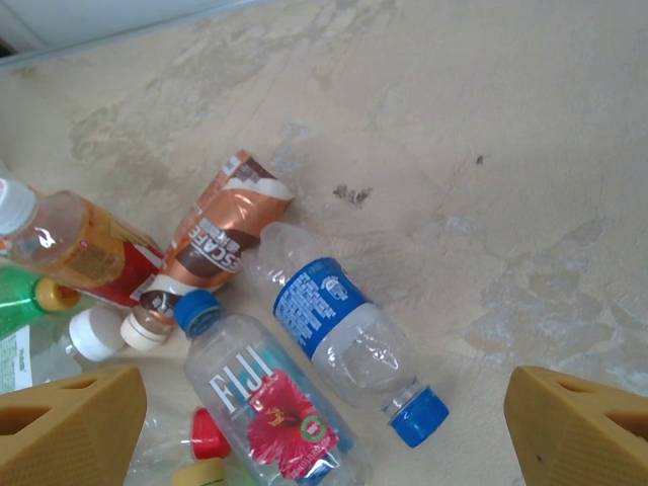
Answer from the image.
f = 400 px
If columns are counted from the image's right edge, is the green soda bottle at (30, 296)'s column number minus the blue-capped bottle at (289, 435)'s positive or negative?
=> positive
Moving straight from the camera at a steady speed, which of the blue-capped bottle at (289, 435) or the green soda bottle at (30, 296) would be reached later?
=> the green soda bottle
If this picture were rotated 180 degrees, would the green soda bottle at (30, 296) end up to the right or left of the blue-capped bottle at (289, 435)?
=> right
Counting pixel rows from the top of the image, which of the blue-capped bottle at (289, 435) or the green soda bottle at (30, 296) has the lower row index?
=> the green soda bottle
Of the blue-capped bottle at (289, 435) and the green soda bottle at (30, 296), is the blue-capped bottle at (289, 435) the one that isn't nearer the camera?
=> no
